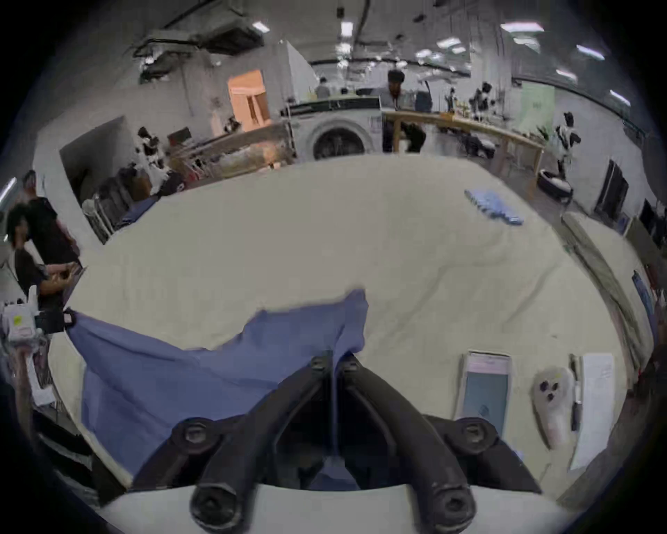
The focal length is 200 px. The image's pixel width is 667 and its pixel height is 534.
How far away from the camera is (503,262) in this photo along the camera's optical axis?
0.301 meters

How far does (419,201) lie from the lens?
466 millimetres

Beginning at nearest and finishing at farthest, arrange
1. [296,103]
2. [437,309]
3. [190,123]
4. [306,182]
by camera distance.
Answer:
[437,309]
[306,182]
[296,103]
[190,123]

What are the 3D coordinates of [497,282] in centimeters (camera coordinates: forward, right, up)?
(27.4, 29.5, -2.7)

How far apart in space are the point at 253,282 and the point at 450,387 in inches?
13.46

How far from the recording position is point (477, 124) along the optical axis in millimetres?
940

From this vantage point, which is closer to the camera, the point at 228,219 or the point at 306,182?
the point at 228,219

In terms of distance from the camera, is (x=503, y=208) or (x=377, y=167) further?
(x=377, y=167)

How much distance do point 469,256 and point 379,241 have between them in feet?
0.602

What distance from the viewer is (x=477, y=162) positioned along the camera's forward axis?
2.533 metres

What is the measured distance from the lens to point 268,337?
24.8cm

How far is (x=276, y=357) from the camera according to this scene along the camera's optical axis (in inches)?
6.75

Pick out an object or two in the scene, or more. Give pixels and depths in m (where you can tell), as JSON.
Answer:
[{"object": "remote", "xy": [554, 401]}, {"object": "phone", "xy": [483, 390], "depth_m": 0.164}]

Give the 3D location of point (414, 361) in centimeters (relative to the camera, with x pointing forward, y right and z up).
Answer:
(21.8, 10.2, -11.9)

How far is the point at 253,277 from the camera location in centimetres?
34.0

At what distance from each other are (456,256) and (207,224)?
0.643 meters

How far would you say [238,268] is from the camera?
0.360 meters

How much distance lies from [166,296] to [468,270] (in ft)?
1.980
